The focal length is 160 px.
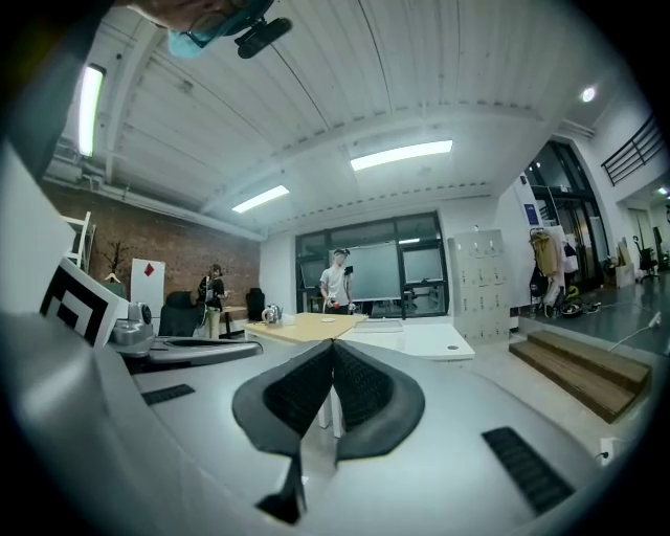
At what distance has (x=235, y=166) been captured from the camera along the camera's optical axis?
1.899 m

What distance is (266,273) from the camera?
13.837 ft

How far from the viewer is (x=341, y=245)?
388.7 cm

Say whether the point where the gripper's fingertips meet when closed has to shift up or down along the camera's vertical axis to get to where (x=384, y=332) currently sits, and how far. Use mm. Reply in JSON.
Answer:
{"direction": "down", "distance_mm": 451}

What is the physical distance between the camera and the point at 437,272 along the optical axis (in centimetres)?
294.8

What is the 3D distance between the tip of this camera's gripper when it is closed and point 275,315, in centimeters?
148.7

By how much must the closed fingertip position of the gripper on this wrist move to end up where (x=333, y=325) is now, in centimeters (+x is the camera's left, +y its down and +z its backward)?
(1.9, 53.0, -135.8)

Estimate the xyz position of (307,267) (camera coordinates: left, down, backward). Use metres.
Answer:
(0.772, 0.082, -4.190)

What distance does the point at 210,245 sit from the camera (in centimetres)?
302.4

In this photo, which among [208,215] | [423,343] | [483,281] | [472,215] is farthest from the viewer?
[208,215]

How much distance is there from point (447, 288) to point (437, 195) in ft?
6.133

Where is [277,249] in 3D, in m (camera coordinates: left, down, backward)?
(1.580, -0.401, -4.150)

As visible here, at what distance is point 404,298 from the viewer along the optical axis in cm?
310.8

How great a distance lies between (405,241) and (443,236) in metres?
0.790

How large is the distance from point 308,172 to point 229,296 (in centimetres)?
327.7

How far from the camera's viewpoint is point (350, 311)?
2.228 m

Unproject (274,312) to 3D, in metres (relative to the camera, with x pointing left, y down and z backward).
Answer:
(0.582, 0.457, -1.415)

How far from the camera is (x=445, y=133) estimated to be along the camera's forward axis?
1.413 metres

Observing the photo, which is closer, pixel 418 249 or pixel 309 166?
pixel 309 166

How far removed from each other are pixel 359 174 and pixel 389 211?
3.694 ft

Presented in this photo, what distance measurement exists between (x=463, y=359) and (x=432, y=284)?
8.999ft

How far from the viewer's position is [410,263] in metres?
3.174

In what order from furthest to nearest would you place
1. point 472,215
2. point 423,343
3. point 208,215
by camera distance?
point 208,215 > point 472,215 > point 423,343

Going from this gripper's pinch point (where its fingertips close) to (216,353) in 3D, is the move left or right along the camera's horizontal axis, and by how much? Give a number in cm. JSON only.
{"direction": "left", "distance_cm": 9.6}

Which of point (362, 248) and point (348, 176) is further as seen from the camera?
point (362, 248)

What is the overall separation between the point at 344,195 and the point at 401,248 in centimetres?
163.3

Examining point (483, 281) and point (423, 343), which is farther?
point (483, 281)
